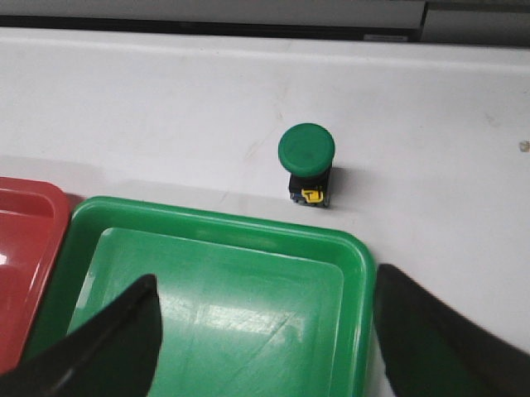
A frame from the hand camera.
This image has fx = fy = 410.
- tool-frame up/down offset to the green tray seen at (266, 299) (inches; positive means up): -5
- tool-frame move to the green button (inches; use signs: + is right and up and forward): +1, +0, +7
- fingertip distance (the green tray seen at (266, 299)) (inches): 8
